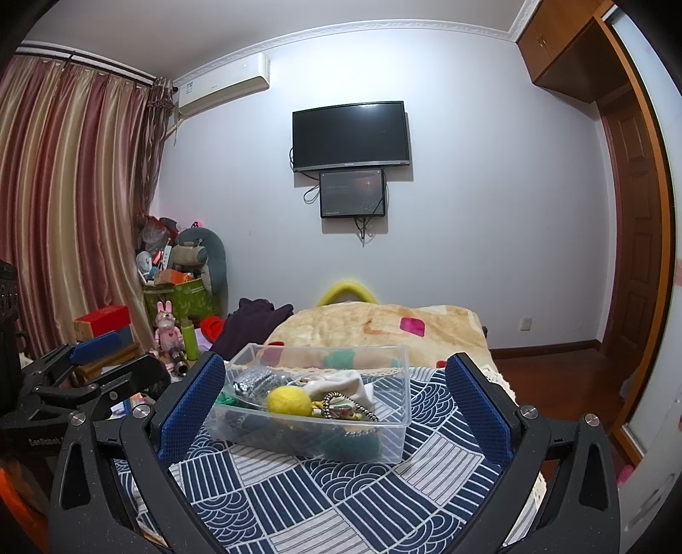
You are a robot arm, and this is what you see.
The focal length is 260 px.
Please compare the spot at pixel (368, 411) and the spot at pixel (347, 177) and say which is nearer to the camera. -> Of the spot at pixel (368, 411) and the spot at pixel (347, 177), nearest the camera position is the spot at pixel (368, 411).
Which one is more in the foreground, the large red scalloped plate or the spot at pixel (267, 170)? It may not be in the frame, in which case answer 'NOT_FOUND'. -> NOT_FOUND
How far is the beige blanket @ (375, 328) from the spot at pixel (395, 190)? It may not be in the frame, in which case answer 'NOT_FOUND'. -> In the real scene, the beige blanket @ (375, 328) and the spot at pixel (395, 190) are separated by 102.8 centimetres, point to point.
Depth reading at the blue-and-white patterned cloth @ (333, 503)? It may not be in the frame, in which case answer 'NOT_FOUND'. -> The blue-and-white patterned cloth @ (333, 503) sits 19.3 centimetres from the camera.
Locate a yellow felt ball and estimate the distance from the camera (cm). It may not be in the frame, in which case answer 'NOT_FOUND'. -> (289, 401), 25.5 centimetres
